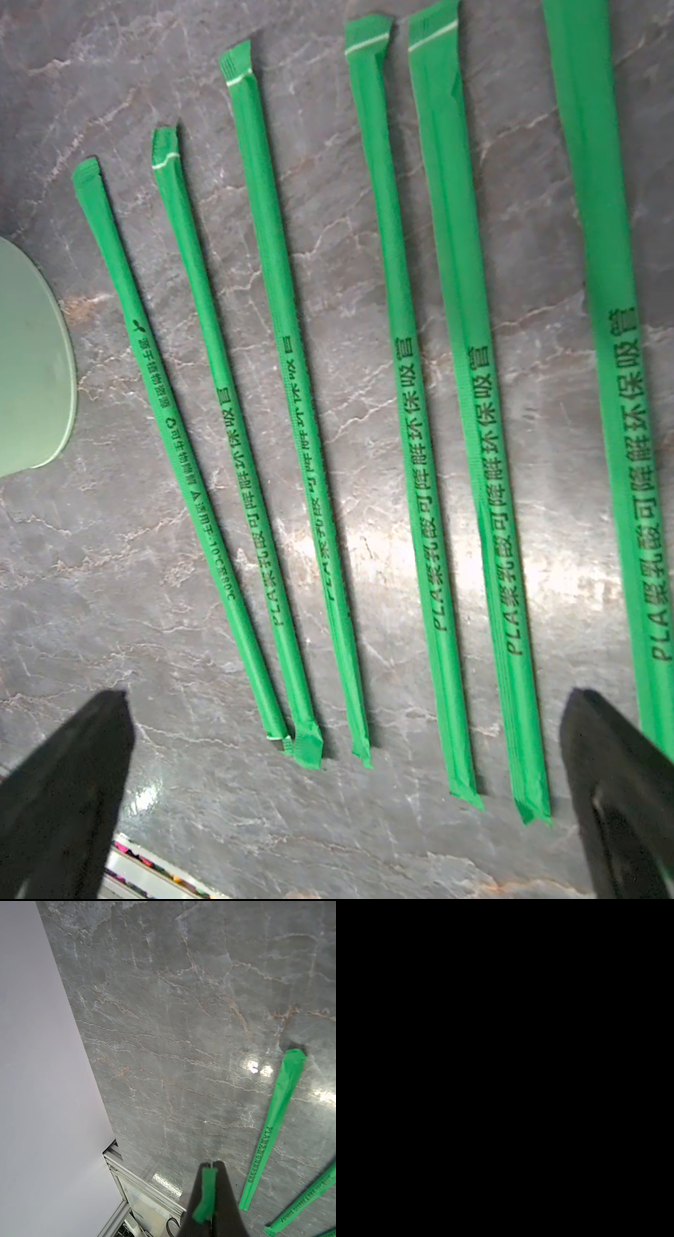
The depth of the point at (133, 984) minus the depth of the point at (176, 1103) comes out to -5.0 centimeters.
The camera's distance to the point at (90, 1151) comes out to 44.7 centimeters.
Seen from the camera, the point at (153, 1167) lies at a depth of 35.0 centimeters.
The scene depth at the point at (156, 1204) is 45.8 centimeters.
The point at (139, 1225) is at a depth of 71.1 centimeters.
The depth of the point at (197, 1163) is 24.8 centimeters.
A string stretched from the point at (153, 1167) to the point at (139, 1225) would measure 51.2 centimeters.
